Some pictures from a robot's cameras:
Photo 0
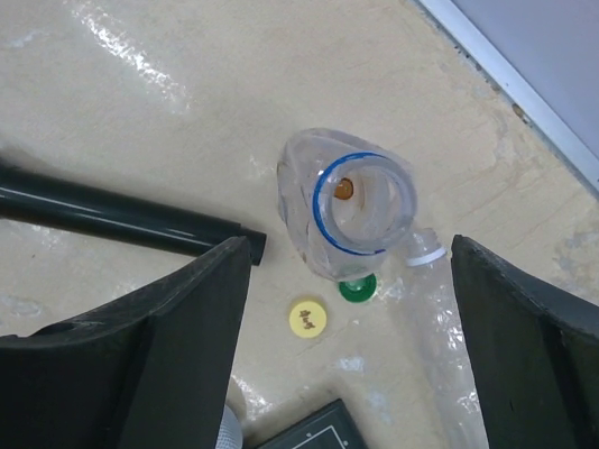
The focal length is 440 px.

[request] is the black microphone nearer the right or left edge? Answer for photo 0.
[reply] Left.
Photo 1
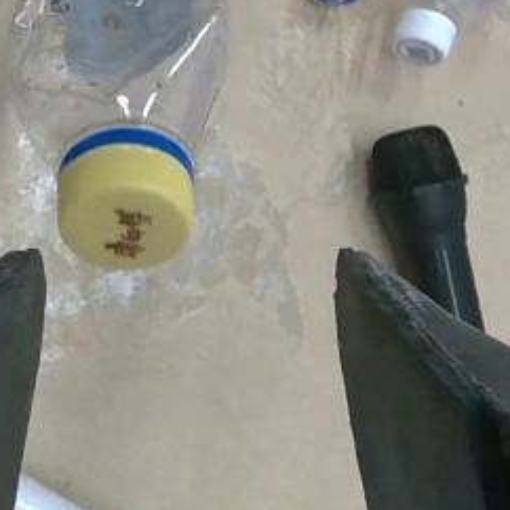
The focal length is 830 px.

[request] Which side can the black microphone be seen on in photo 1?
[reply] Right.
